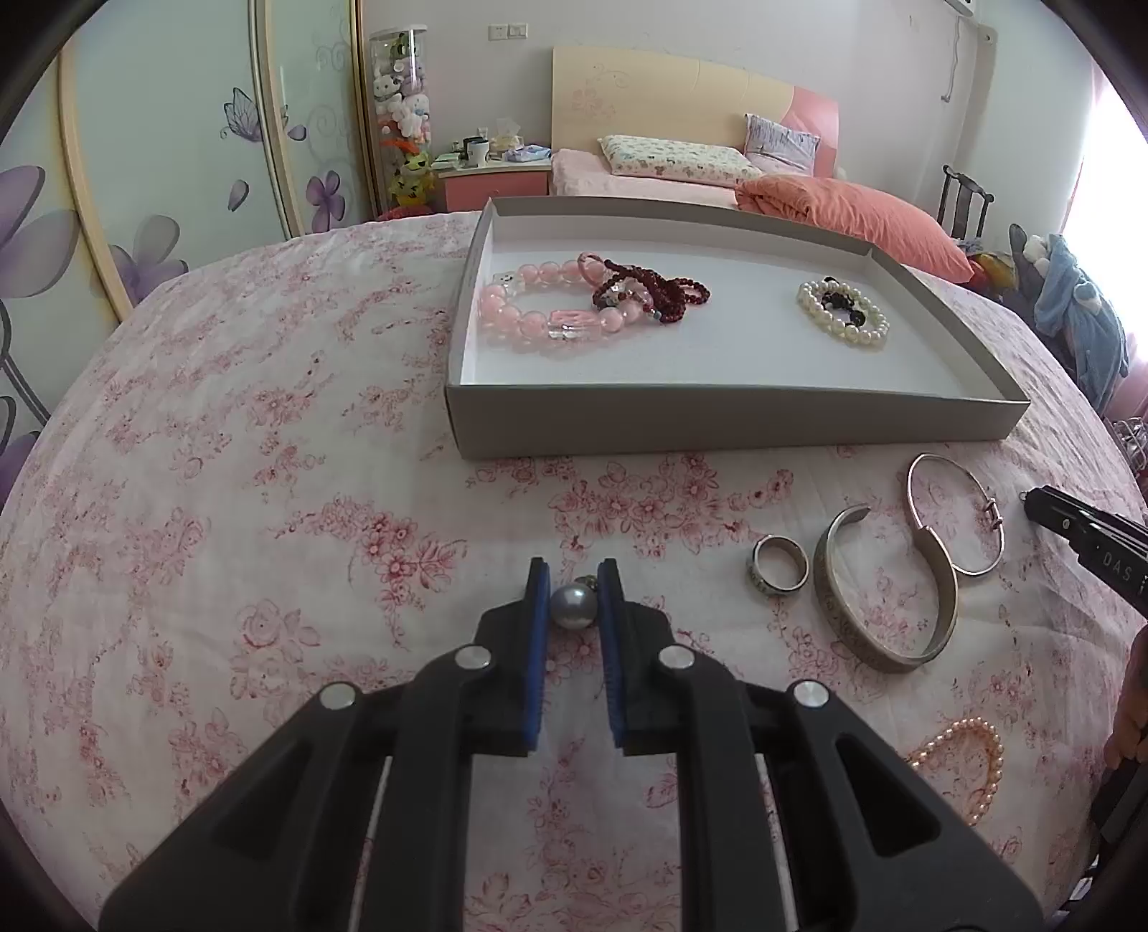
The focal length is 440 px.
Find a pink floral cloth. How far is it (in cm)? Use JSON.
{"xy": [252, 502], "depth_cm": 14.1}
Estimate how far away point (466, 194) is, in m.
1.563
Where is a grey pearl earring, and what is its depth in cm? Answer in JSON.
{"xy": [573, 606], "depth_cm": 11.6}
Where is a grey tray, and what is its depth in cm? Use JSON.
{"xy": [717, 419], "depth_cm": 14.8}
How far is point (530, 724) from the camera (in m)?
0.062
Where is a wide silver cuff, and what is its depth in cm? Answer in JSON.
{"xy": [890, 594], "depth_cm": 12.5}
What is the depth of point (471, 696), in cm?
6.6
